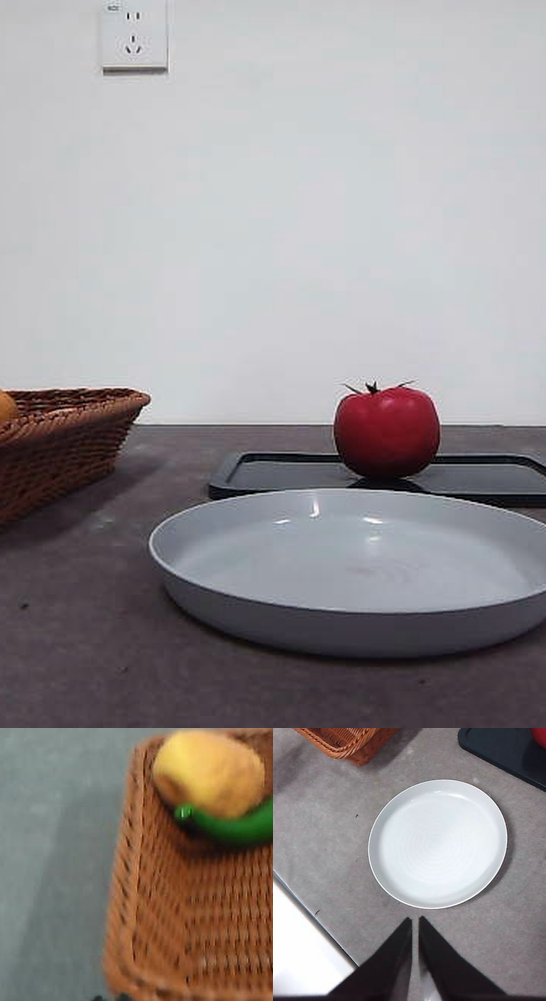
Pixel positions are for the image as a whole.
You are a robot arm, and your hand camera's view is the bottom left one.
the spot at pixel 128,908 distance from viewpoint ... 250 mm.
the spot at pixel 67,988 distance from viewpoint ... 295 mm.
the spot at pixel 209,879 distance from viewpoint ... 354 mm.
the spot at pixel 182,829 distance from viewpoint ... 373 mm.
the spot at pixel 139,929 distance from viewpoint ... 245 mm.
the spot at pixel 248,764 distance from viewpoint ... 371 mm.
